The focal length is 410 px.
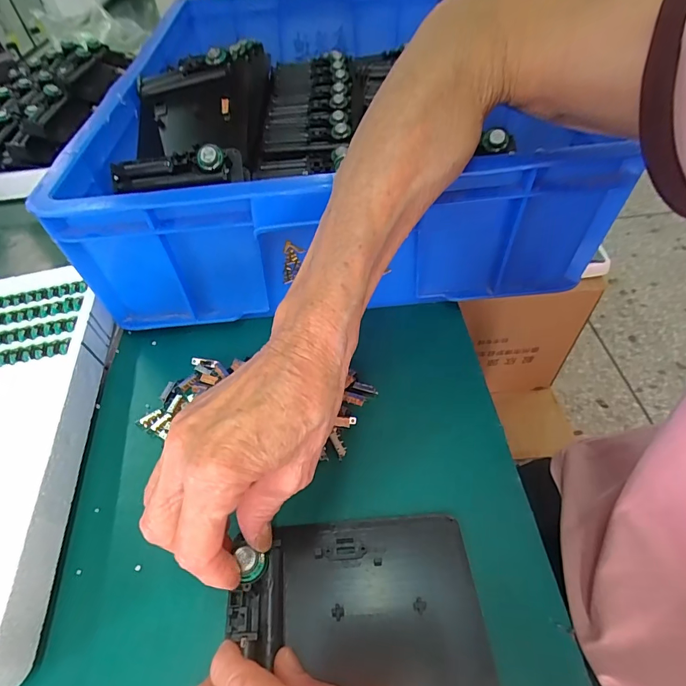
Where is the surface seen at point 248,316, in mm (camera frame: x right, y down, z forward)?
(-83, -21, 359)

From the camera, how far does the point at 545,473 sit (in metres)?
0.449

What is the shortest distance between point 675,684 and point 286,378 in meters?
0.317

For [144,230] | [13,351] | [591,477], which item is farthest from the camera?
[591,477]

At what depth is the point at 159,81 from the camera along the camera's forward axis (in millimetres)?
434

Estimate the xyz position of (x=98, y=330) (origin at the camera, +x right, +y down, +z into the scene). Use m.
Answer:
(-0.201, -0.009, 0.331)

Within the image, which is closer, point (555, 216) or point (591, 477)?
point (555, 216)

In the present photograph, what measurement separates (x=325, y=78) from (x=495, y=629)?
637 millimetres

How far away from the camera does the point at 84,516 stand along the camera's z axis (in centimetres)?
24.8

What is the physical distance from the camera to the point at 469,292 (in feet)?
1.159

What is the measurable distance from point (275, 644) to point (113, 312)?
0.929 ft

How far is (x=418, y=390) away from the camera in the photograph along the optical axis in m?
0.312

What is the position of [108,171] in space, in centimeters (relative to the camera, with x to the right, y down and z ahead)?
(-19.8, -14.1, 35.3)

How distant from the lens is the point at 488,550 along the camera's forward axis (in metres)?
0.225

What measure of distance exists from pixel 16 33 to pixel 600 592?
60.30 inches

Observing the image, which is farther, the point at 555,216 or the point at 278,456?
the point at 555,216

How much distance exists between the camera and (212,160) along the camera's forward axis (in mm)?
348

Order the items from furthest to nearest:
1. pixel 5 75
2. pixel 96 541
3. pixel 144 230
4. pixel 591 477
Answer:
pixel 5 75 → pixel 591 477 → pixel 144 230 → pixel 96 541

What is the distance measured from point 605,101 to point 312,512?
0.856ft

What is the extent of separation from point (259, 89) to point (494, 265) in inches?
14.80

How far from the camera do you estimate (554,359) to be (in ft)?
3.688

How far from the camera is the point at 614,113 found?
0.739 ft

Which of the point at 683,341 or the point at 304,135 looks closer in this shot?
the point at 304,135
